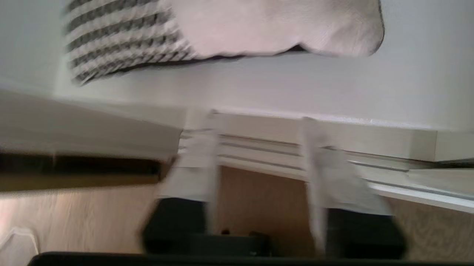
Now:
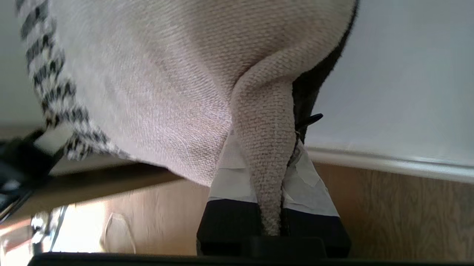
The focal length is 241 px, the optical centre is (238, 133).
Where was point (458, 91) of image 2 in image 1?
[390, 127]
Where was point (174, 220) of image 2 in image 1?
[108, 234]
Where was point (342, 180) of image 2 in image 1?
[297, 194]
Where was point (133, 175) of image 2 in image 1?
[87, 170]
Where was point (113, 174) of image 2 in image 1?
[66, 165]
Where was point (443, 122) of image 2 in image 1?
[379, 149]
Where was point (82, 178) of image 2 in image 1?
[30, 163]
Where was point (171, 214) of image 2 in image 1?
[105, 227]
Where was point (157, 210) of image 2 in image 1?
[87, 222]
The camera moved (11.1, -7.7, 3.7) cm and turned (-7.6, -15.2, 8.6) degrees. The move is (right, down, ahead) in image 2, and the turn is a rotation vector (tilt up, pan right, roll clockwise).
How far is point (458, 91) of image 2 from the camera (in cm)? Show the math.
In image 1: (390, 127)
Lens distortion: small
With the camera's turn undone = (390, 127) rotated by (7.6, 15.2, -8.6) degrees = (499, 54)
Parallax in x = 499 - 458 = 41 px
Pixels from centre = 499 - 238 = 261 px
Depth = (focal length × move right - pixels from centre × move ahead) / parallax = (241 × 11.1 - 261 × 3.7) / 41 = (2675.1 - 965.7) / 41 = 1709.4 / 41 = 41.7 cm
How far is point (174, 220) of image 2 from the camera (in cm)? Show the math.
In image 1: (108, 234)
Lens distortion: small
With the camera's turn undone = (108, 234) rotated by (7.6, 15.2, -8.6) degrees = (197, 202)
Parallax in x = 197 - 174 = 23 px
Pixels from centre = 197 - 238 = -41 px
Depth = (focal length × move right - pixels from centre × move ahead) / parallax = (241 × 11.1 - (-41) × 3.7) / 23 = (2675.1 - (-151.7)) / 23 = 2826.8 / 23 = 122.9 cm
